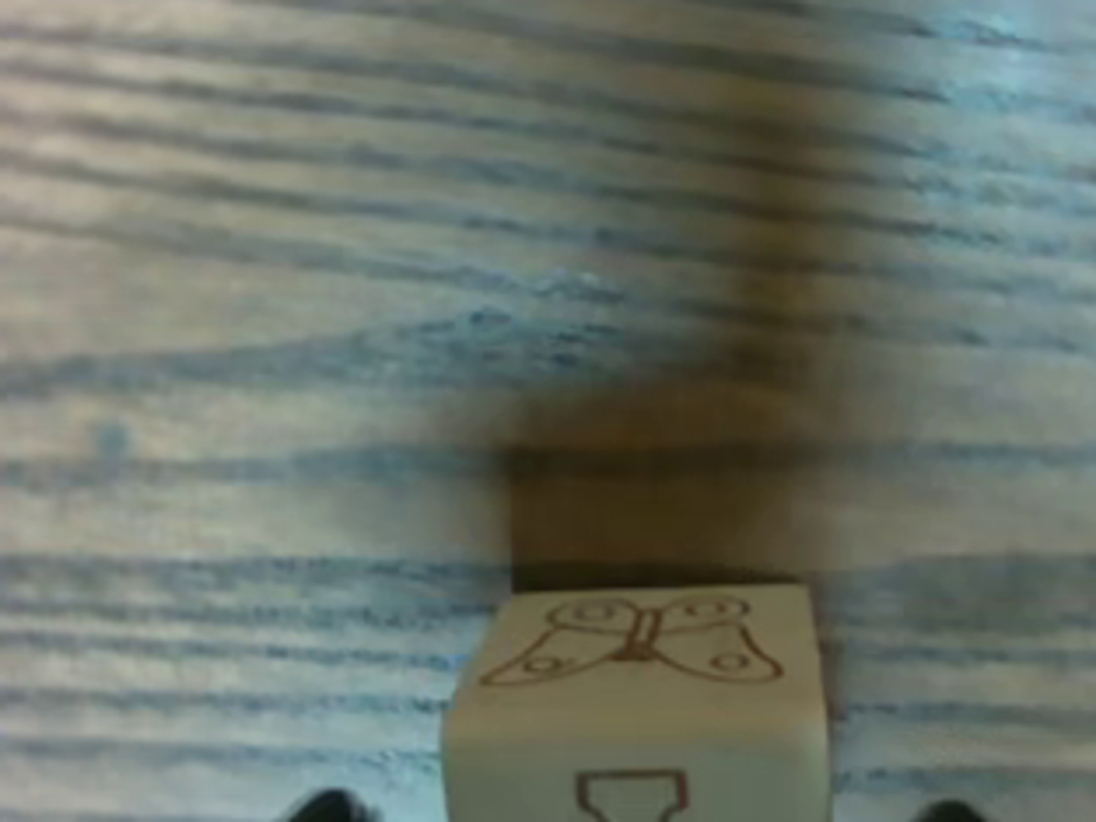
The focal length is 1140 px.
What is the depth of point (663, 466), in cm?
11.2
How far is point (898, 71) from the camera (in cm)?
10.2
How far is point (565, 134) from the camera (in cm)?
10.5
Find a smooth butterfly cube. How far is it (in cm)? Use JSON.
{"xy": [635, 722], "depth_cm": 8.5}
